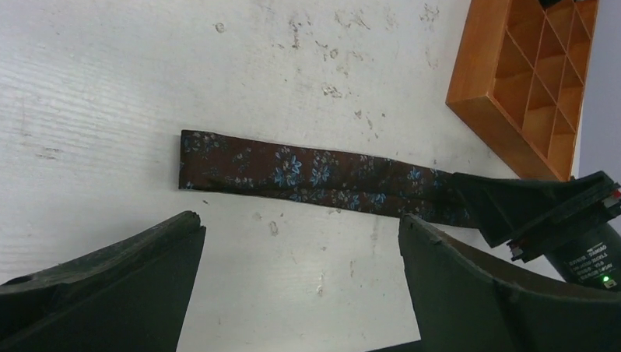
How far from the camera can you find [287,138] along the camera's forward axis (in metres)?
0.259

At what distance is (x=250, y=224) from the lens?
9.50 inches

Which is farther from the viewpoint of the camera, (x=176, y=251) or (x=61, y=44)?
(x=61, y=44)

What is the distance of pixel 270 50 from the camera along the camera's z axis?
0.818 feet

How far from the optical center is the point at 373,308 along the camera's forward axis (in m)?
0.317

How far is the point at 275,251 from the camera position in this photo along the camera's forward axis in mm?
254

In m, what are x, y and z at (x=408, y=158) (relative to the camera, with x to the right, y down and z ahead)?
(0.101, -0.018, 0.345)

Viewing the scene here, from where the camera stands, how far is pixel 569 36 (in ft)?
1.580

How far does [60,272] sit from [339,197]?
22.0cm

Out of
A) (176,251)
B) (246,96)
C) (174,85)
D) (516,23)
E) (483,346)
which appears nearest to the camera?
(483,346)

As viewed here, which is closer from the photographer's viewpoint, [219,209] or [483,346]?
[483,346]

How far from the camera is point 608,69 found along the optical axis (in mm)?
691

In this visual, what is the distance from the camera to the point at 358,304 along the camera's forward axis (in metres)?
0.305

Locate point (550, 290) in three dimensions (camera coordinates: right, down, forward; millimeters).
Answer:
(48, 23, 66)

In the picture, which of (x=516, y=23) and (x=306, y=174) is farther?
(x=516, y=23)

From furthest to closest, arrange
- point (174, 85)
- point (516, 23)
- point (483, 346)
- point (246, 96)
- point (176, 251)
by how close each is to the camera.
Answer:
point (516, 23)
point (246, 96)
point (174, 85)
point (176, 251)
point (483, 346)

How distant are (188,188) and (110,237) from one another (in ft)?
0.165

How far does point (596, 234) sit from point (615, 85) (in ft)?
1.976

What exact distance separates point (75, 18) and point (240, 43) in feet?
0.314

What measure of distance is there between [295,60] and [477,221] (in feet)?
0.723

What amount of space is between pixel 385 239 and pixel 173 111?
22.0 cm

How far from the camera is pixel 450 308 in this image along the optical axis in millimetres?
89

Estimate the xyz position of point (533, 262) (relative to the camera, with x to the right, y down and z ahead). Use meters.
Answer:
(0.356, 0.138, 0.530)
